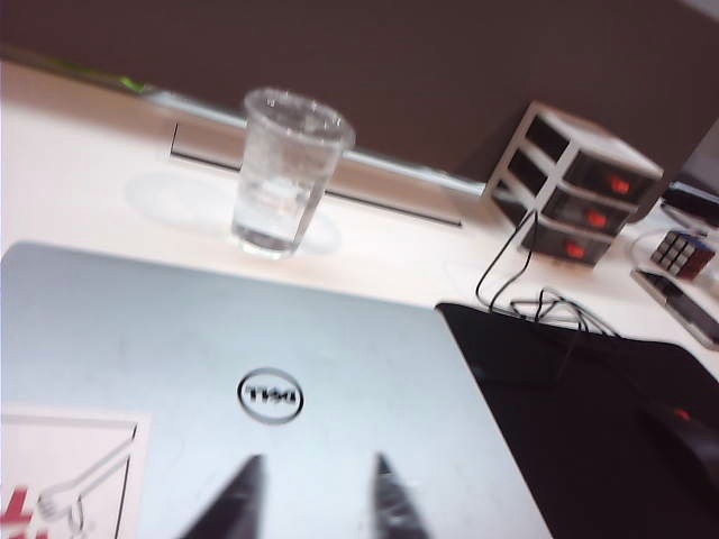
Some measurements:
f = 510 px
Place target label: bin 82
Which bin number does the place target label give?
The label gives bin 82.

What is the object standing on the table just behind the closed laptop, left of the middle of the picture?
It is a clear plastic cup.

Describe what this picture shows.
A tilted view of a white table holding a closed silver laptop, a clear cup, a small set of drawers, a black mat with a thin cable, a phone and a puzzle cube, with the dark tips of a gripper at the bottom edge.

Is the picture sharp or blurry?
It is somewhat blurry and grainy, with soft edges on most objects.

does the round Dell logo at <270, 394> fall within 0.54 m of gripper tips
Yes.

